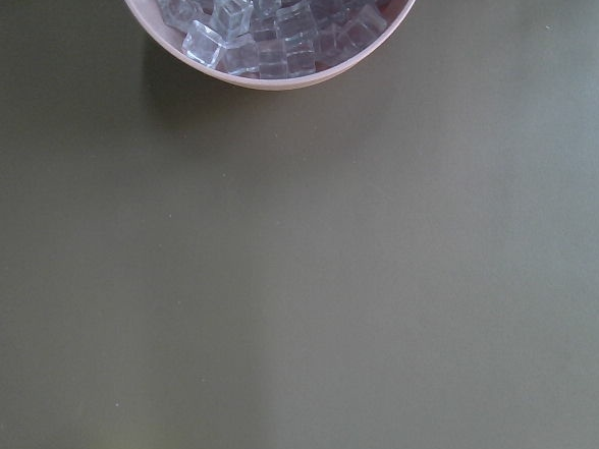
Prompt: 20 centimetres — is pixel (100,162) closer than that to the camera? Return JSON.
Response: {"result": false}

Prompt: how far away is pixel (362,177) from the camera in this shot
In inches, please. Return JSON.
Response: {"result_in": 15}

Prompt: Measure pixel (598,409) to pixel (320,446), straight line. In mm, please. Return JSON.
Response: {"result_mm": 224}

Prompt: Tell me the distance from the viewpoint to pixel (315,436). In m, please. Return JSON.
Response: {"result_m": 0.37}

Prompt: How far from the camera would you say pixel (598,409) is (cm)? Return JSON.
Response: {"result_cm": 37}

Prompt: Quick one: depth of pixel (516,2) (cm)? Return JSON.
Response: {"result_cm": 37}

